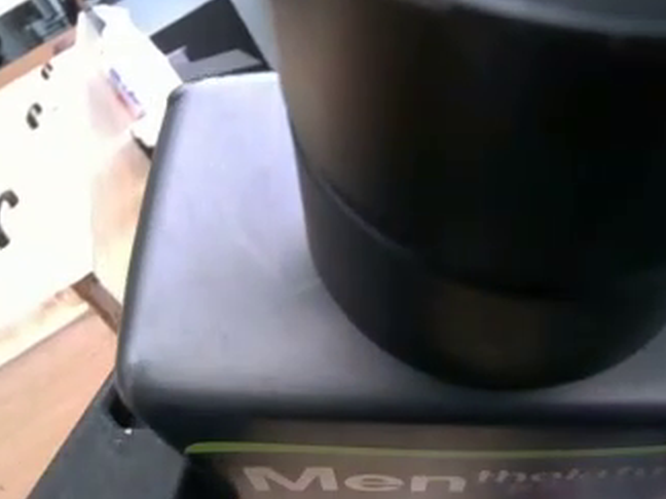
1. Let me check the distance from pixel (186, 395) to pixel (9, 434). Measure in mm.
Estimated: 486 millimeters.
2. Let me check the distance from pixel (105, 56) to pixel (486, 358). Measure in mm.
Estimated: 1290 millimeters.
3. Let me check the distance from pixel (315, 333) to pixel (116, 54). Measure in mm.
Estimated: 1281 millimeters.
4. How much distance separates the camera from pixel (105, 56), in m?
Maybe 1.229 meters.
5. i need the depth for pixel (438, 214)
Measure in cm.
It's about 4.7 centimeters away.
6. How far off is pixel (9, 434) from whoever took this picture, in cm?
Roughly 48.8 centimeters from the viewpoint.
